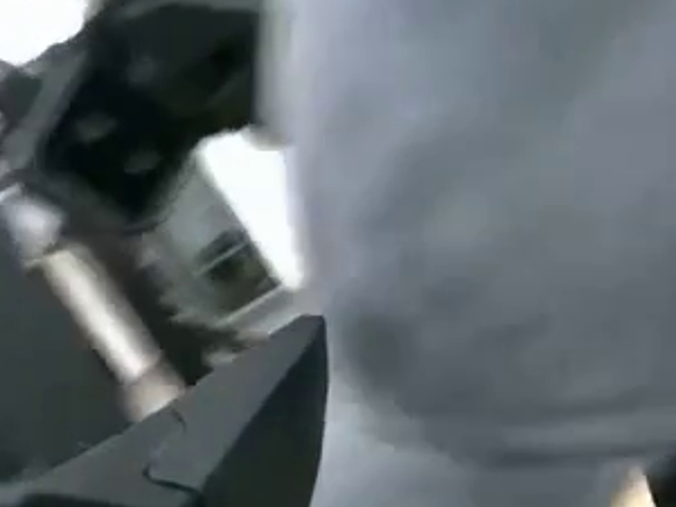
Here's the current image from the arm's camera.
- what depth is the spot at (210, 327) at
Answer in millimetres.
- 707 mm.
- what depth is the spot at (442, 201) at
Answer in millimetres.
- 92 mm.
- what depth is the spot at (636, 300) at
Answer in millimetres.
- 81 mm.
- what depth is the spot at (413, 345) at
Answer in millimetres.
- 101 mm.
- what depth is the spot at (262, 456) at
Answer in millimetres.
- 74 mm.
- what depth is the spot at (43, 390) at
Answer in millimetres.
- 2944 mm.
